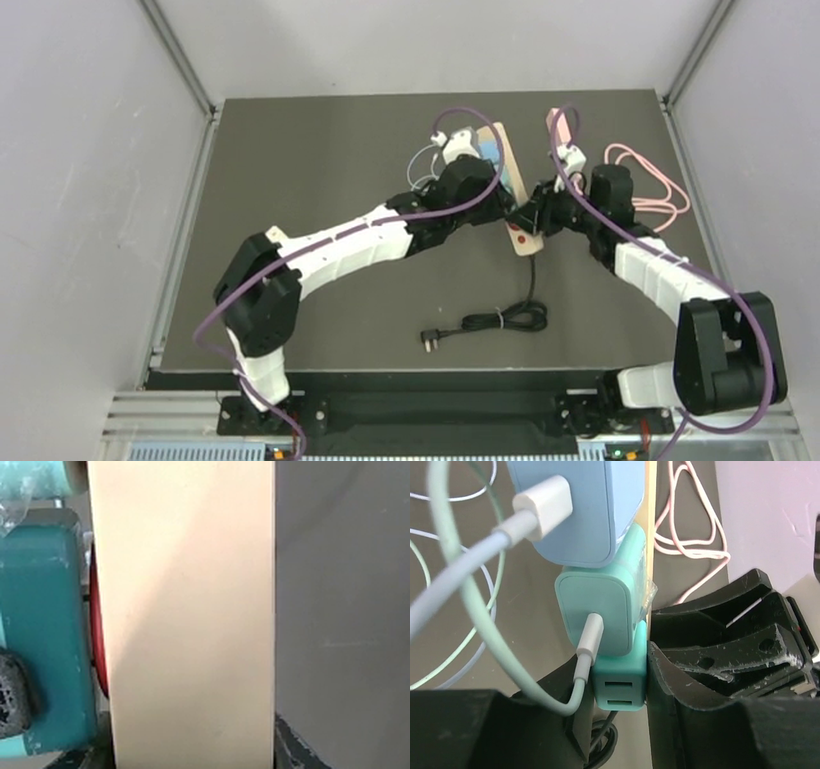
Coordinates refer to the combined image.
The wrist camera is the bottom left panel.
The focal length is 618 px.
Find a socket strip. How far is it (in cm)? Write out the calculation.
Position in the image: (187, 545)
Edge pixels: (107, 638), (272, 638)
Apparent span = 272 - 107 = 165 px
Actual span ~ 2.7 cm
Distance from the camera = focal length * actual span / apparent span = 618 * 2.7 / 165 = 10.1 cm
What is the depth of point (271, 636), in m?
0.10
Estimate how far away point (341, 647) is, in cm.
26.5
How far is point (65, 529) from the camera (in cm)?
9.8
